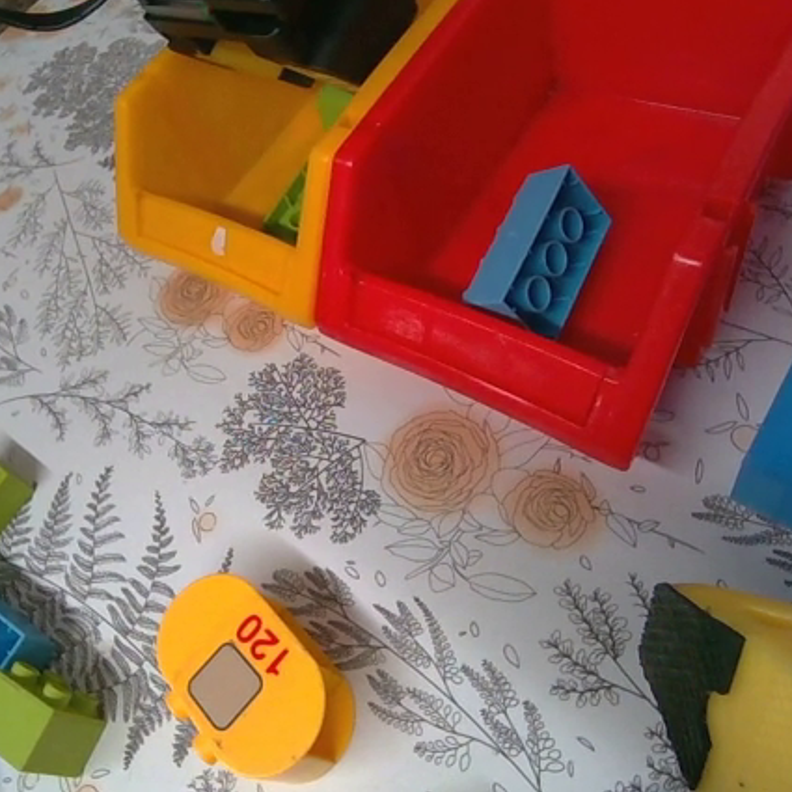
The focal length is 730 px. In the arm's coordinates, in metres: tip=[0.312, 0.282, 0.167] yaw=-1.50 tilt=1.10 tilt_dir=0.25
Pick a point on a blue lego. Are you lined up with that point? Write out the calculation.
Blue lego: pixel (535, 269)
Where the gripper would land if it went straight down: (477, 762)
Offset right in the picture ≈ 0.049 m
Offset up in the picture ≈ 0.147 m
Picture right, in the arm's axes = (cos(yaw), sin(yaw)) = (cos(-1.50), sin(-1.50)) = (0.071, -0.997)
Picture up, in the arm's axes = (-sin(yaw), cos(yaw)) = (0.997, 0.071)
Move = offset right × picture right + offset up × picture up = 0.049 × (0.071, -0.997) + 0.147 × (0.997, 0.071) = (0.150, -0.038) m
Goal = tip + move = (0.312, 0.282) + (0.150, -0.038) = (0.462, 0.244) m
Length of the move = √(0.150² + (-0.038)²) = 0.155 m
Lined up (within 0.02 m)? 0.155 ≥ 0.02, so no
